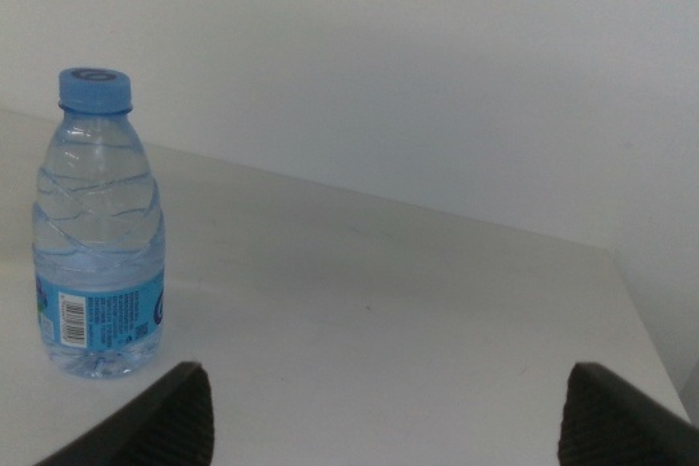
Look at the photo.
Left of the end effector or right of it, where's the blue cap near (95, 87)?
Left
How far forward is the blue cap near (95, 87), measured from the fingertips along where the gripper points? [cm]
19 centimeters
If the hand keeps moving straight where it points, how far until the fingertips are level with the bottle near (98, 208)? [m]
0.19 meters
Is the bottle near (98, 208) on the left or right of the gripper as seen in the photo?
Left
